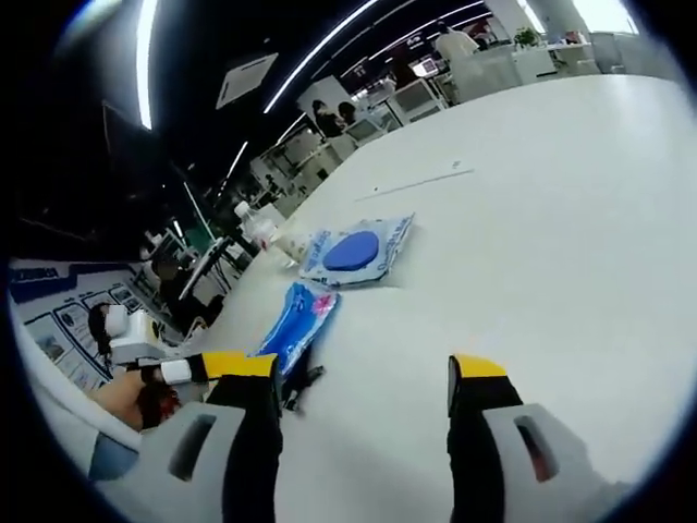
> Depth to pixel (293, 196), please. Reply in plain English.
In this image, the depth of pixel (293, 196) is roughly 490.4 centimetres.
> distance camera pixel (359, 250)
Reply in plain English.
Seen from the camera, pixel (359, 250) lies at a depth of 33.2 centimetres.
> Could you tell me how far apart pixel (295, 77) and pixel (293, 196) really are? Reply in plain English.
The distance separating pixel (295, 77) and pixel (293, 196) is roughly 287.8 centimetres.
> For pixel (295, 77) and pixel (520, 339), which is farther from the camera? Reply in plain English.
Between pixel (520, 339) and pixel (295, 77), the one that lies farther from the camera is pixel (295, 77).
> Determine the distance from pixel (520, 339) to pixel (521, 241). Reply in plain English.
A string stretched from pixel (520, 339) to pixel (521, 241) would measure 10.0 centimetres.
